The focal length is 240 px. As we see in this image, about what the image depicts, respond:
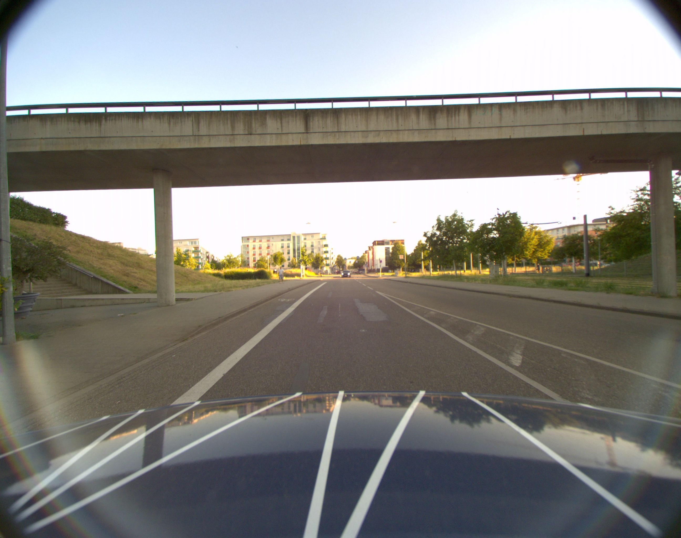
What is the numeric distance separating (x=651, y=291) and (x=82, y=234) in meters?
37.9

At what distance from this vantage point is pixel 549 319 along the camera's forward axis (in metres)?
7.43

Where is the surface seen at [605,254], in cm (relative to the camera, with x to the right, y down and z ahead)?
(3662, -240, 3320)

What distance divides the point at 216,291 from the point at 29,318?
25.4 ft

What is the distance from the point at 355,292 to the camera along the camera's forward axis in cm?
1582

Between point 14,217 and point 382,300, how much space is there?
26.6 metres

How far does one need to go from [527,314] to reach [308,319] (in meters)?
7.53

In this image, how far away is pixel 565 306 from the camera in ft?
31.5

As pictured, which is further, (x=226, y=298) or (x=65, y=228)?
(x=65, y=228)

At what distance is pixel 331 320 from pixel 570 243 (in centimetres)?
3573

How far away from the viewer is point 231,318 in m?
7.78

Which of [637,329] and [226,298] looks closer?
[637,329]

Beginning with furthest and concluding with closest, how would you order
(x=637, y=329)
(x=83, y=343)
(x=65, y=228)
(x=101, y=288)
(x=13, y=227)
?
(x=65, y=228)
(x=13, y=227)
(x=101, y=288)
(x=637, y=329)
(x=83, y=343)

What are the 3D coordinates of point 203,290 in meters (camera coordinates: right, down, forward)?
(-9.84, 1.36, 17.01)

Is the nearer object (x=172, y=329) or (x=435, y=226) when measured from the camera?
(x=172, y=329)

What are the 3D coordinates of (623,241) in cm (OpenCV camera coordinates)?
(2759, -300, 2346)

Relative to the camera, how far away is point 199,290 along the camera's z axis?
17612 mm

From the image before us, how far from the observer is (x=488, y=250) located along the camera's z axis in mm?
20719

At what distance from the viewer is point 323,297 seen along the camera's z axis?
13.8 m

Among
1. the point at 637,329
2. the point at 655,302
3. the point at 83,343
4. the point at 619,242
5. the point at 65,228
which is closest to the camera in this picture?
the point at 83,343

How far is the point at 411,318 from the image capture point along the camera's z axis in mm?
7681

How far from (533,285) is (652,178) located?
844 cm

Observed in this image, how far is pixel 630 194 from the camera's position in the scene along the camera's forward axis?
22.5 m
